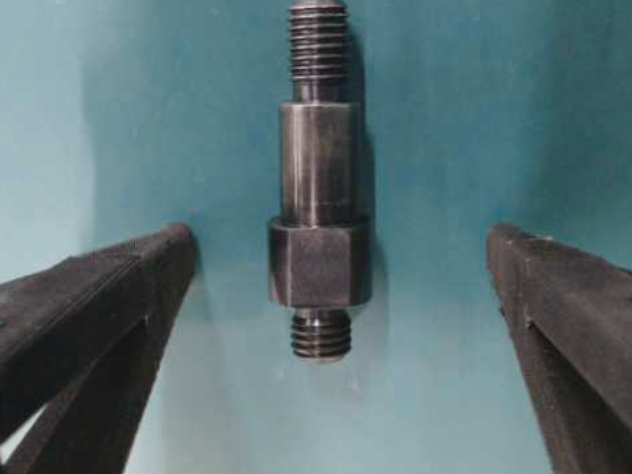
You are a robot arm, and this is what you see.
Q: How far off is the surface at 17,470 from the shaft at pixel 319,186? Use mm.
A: Approximately 71 mm.
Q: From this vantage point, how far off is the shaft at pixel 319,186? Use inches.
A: Depth: 6.1 in.
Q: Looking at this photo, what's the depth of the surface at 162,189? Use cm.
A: 16.8 cm.
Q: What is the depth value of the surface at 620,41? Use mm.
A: 159 mm, roughly.
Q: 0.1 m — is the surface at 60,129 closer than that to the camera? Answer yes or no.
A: no
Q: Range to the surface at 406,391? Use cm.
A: 17.8 cm or so.
